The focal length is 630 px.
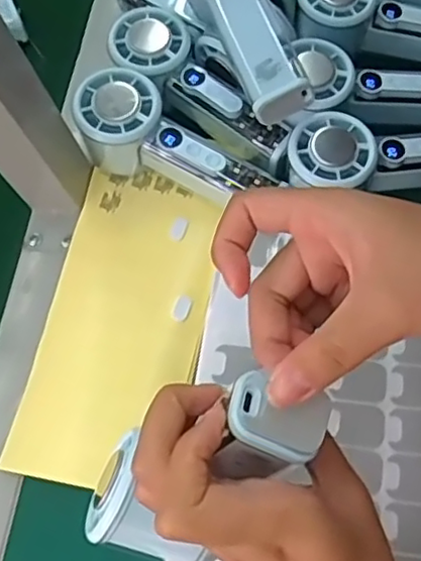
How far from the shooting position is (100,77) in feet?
1.398

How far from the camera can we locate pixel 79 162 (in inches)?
17.89

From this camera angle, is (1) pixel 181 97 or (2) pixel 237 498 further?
(1) pixel 181 97

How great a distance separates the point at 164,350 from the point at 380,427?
14.5cm

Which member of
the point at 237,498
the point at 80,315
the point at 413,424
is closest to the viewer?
the point at 237,498

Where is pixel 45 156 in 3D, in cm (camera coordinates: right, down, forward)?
(-10.3, -8.0, 41.0)

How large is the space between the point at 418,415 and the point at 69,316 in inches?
9.18

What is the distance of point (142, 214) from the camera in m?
0.458

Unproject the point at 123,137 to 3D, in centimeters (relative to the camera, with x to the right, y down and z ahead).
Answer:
(-5.6, -9.5, 42.0)

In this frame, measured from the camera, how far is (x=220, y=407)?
251mm

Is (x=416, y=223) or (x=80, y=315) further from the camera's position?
(x=80, y=315)

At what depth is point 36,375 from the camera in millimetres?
423

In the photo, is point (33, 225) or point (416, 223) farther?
point (33, 225)

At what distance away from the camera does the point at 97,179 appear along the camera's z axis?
1.531ft

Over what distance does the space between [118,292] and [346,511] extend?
22.8cm

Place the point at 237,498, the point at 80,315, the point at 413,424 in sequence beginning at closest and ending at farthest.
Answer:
the point at 237,498 < the point at 413,424 < the point at 80,315

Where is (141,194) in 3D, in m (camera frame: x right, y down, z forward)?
(-0.048, -0.064, 0.464)

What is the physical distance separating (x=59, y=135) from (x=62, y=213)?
0.204 feet

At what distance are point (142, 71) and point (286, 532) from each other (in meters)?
0.319

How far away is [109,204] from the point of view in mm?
462

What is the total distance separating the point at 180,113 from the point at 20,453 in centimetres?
25.5

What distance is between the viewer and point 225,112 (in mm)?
440

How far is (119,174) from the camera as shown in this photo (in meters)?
0.466
